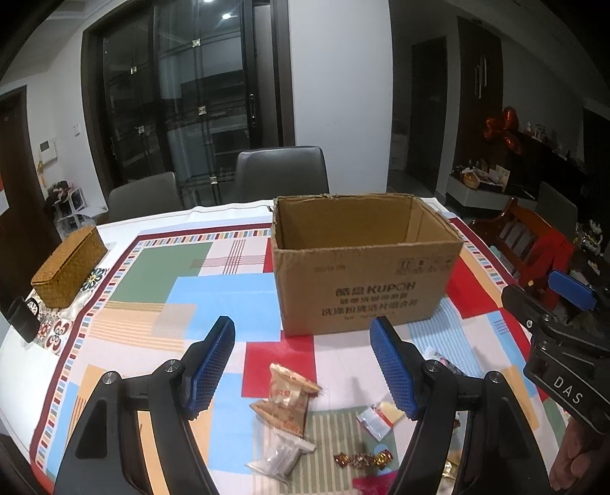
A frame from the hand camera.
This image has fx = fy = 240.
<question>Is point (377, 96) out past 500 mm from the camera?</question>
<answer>Yes</answer>
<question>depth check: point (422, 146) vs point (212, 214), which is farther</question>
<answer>Point (422, 146)</answer>
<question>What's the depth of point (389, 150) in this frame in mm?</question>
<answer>1290 mm</answer>
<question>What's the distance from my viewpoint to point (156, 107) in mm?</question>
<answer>1123 mm</answer>
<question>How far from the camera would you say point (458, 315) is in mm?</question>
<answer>324 mm</answer>
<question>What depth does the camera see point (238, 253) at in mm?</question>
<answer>496 mm</answer>
